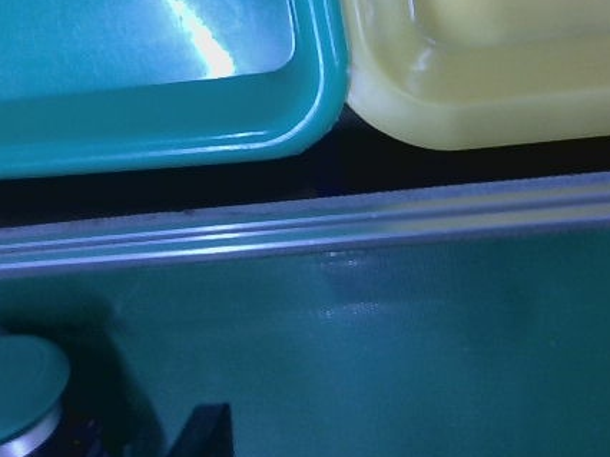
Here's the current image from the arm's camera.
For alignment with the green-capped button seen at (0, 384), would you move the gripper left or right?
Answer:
Left.
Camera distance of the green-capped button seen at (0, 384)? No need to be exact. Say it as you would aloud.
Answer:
Twenty centimetres.
